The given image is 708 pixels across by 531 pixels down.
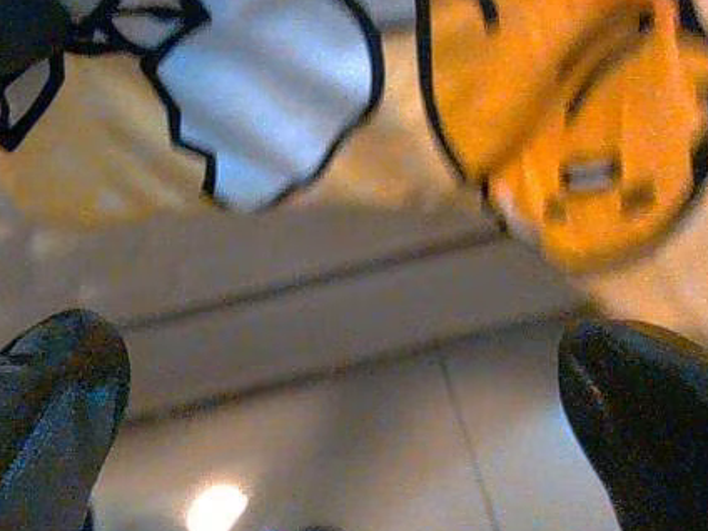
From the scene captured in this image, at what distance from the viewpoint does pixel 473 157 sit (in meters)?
0.317

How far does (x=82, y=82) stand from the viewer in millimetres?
247

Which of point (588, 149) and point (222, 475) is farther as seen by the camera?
point (222, 475)

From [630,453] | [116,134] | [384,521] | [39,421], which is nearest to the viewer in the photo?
[39,421]

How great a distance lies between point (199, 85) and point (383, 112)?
7.8 cm

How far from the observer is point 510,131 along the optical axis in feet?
0.995

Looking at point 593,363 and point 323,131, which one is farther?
point 323,131

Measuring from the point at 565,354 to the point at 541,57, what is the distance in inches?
8.10

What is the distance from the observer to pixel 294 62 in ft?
0.866

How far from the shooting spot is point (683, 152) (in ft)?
0.864

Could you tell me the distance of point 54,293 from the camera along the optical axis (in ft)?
1.322

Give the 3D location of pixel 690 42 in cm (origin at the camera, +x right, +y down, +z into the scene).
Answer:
(11.6, -7.7, 24.8)

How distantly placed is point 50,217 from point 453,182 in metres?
0.187

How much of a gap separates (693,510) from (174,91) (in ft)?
0.761

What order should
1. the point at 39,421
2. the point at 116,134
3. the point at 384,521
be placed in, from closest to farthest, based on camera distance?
the point at 39,421 → the point at 116,134 → the point at 384,521

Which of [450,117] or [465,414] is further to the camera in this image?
[465,414]

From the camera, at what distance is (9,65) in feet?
0.687

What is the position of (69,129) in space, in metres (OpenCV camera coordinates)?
(-0.111, -0.053, 0.257)

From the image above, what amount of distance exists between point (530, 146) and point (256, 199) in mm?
123

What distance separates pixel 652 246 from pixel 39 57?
0.806 feet

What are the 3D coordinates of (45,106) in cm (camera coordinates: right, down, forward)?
(-11.7, -6.1, 24.8)

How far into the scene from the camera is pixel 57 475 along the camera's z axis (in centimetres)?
7.2

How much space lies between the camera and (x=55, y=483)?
7.1cm
